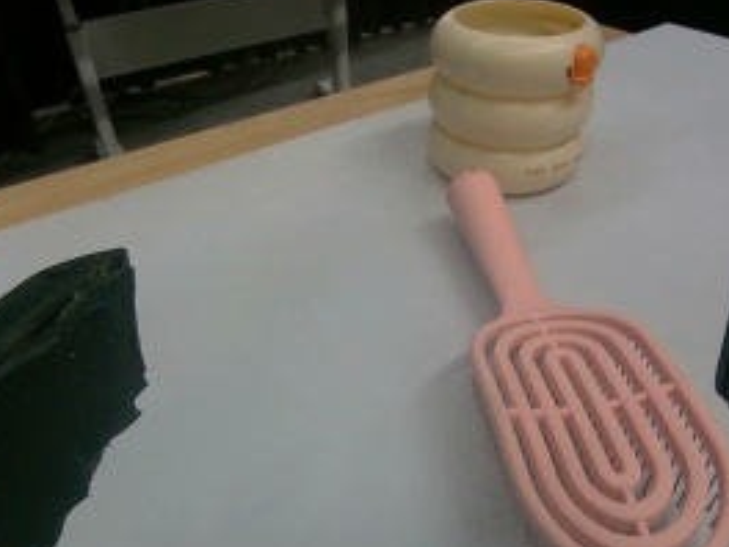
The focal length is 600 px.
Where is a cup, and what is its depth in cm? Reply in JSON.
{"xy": [514, 92], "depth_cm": 33.7}
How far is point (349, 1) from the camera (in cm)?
238.3
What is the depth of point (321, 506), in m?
0.22
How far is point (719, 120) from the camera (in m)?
0.46
